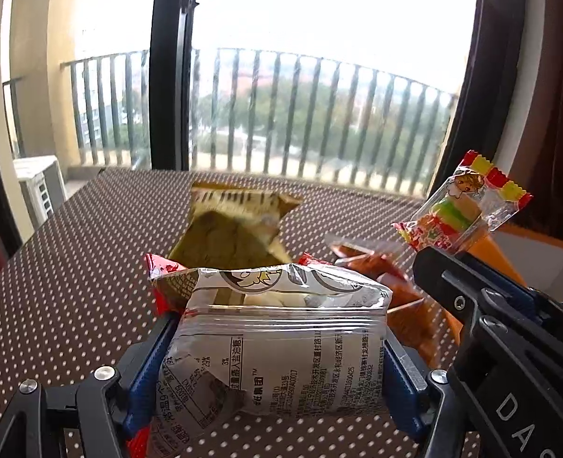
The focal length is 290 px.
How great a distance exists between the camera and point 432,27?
0.517 meters

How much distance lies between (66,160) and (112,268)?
2.292 m

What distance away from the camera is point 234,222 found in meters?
0.306

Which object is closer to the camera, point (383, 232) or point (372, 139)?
point (383, 232)

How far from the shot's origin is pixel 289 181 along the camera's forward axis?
53.9 cm

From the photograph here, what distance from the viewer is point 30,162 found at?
109.7 centimetres

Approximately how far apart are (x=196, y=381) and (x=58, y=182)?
163.5 centimetres

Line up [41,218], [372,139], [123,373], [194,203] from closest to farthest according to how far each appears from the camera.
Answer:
[123,373]
[194,203]
[372,139]
[41,218]

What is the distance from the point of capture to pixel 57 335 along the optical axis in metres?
0.207

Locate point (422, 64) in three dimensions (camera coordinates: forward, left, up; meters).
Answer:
(0.580, -0.354, 0.411)

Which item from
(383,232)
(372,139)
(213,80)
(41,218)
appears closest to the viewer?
(383,232)

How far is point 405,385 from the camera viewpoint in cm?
6.8

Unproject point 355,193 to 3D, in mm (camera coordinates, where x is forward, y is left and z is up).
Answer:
(545, -142, 68)

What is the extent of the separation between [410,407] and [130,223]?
401 mm

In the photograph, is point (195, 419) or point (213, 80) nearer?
point (195, 419)

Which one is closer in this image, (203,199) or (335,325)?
(335,325)

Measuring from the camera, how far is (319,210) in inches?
18.39

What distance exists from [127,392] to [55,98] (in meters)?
2.446

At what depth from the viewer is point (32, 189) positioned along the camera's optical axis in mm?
993

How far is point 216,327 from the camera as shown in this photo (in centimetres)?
8.0

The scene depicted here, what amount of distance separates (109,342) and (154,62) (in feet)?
1.871

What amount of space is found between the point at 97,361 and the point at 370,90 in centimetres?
73.5

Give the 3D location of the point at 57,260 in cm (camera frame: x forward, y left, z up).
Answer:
(28.8, 28.4, -3.7)
